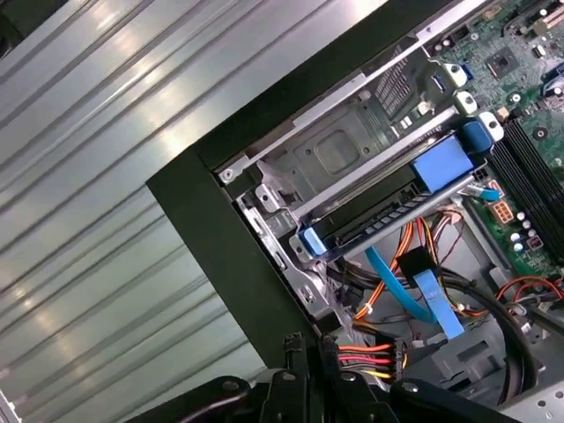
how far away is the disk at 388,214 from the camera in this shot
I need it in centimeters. That's 20.3 centimeters.
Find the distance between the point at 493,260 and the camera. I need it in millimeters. Looks like 330 millimeters.
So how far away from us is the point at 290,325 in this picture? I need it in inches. 7.6 inches from the camera.
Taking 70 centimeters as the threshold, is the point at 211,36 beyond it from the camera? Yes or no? No.
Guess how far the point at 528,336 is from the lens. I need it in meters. I'd estimate 0.282 meters.
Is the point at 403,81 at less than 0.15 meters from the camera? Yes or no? No.
